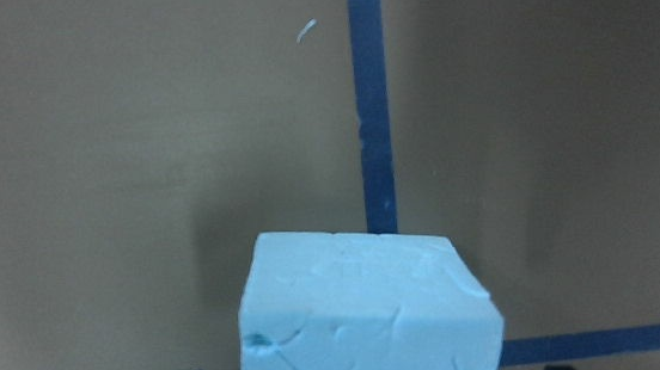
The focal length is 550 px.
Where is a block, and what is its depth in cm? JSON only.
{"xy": [368, 353], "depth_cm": 12.3}
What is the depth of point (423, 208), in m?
0.179
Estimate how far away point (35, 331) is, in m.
0.185
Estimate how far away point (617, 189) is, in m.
0.179
